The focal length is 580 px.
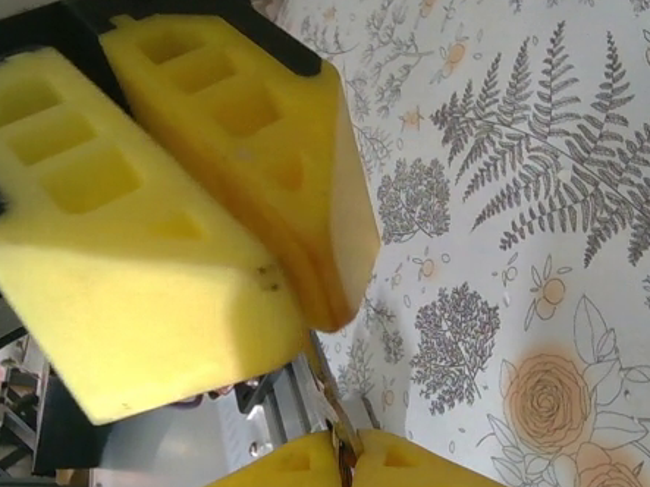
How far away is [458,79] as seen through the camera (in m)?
0.31

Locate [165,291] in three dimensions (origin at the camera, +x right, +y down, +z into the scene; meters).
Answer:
(-0.018, 0.005, 0.064)

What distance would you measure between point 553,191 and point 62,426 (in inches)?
30.31

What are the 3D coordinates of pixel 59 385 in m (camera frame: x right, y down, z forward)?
(-0.356, 0.190, 0.770)

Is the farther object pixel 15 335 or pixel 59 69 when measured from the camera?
pixel 15 335

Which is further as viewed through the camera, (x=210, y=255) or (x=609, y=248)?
(x=609, y=248)

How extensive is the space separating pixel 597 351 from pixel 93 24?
7.58 inches

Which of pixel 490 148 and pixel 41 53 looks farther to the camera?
pixel 490 148

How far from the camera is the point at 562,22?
25.5 centimetres

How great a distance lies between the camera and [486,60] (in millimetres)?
295

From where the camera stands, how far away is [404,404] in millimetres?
293

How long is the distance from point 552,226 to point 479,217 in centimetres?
4.4

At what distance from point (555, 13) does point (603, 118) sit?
65 mm

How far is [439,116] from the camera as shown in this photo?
320 mm

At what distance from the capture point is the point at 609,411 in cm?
19.7

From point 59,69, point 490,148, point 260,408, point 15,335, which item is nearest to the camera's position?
point 59,69

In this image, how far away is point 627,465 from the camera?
0.616 ft

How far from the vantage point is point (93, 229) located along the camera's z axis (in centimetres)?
6.5

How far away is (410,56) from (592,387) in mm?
235

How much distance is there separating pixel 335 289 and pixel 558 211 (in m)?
0.20

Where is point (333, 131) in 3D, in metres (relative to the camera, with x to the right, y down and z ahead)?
(0.001, -0.015, 0.078)

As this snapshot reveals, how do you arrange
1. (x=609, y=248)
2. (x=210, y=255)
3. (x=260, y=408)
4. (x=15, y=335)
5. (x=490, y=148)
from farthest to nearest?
(x=260, y=408) → (x=490, y=148) → (x=609, y=248) → (x=15, y=335) → (x=210, y=255)

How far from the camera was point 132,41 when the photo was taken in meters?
0.09
